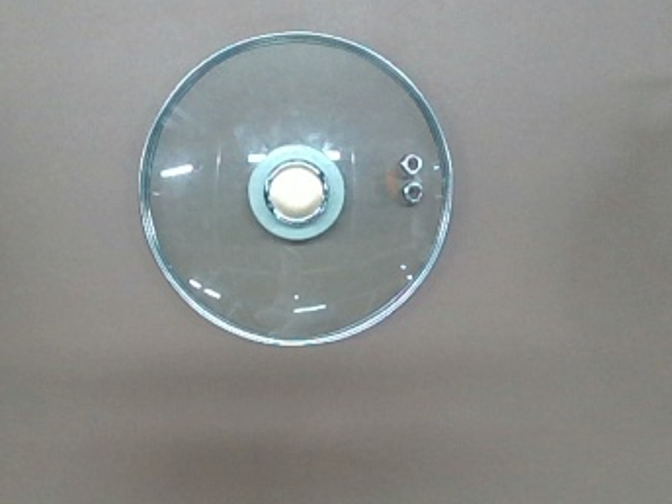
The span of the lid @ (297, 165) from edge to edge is 9.4 in.
